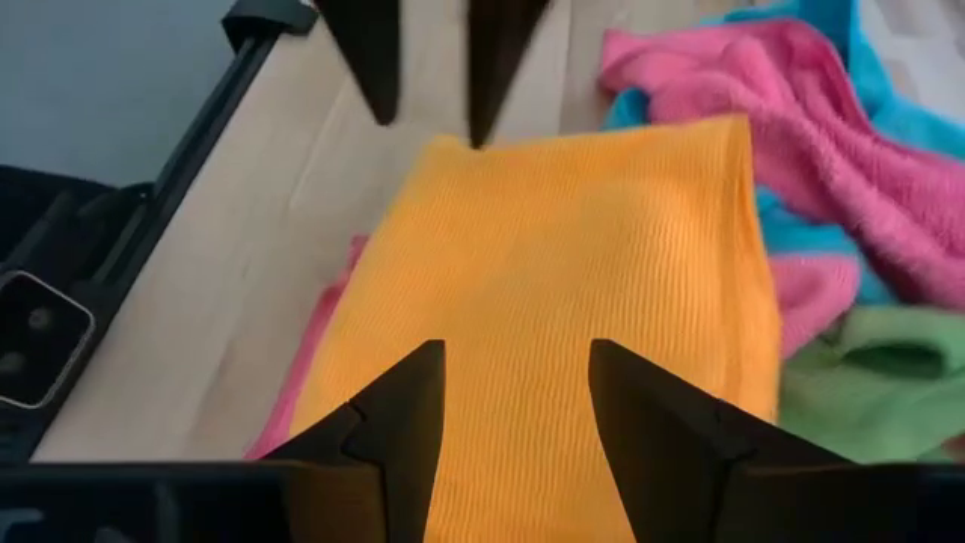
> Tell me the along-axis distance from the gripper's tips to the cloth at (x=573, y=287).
About 0.068 meters, forward only.
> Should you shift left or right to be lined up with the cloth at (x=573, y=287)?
Looks like right.
